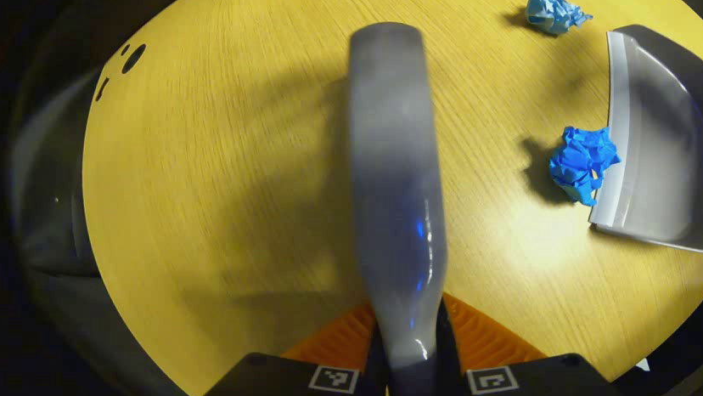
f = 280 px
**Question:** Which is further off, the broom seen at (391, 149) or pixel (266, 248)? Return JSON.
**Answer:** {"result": "pixel (266, 248)"}

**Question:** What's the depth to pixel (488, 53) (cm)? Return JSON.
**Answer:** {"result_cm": 15.4}

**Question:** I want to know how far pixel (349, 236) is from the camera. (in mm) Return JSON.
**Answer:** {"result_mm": 166}

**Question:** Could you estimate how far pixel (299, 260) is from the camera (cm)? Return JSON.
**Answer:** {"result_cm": 17.2}

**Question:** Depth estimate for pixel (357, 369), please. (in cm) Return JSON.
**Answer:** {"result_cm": 8.1}

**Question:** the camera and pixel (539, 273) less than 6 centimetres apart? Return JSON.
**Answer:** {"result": false}

